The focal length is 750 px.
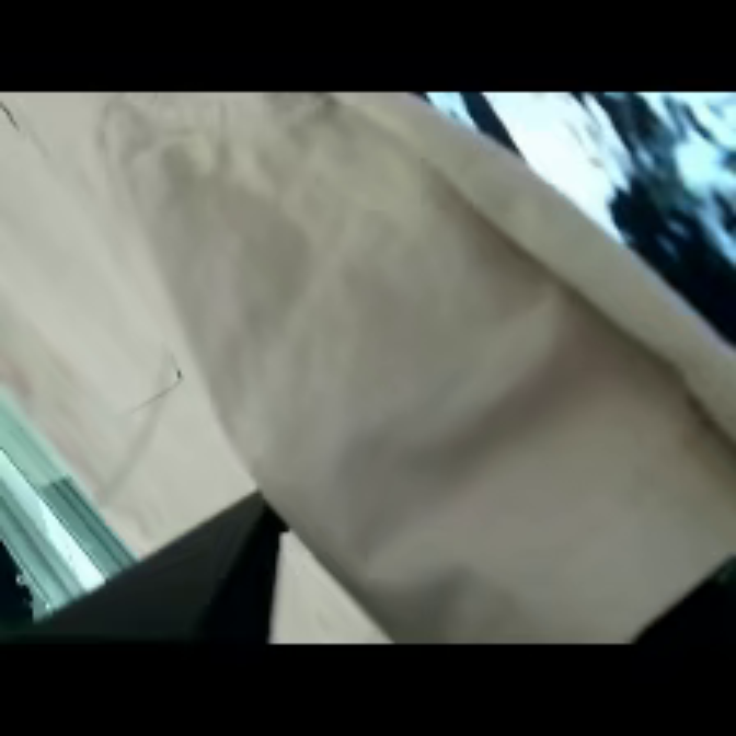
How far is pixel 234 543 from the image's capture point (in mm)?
132

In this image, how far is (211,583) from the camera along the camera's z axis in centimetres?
11.9

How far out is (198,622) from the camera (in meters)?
0.113

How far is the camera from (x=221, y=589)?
123 mm

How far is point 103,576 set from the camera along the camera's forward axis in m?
0.384

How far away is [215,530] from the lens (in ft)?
0.455

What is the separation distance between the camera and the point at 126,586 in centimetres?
11.8
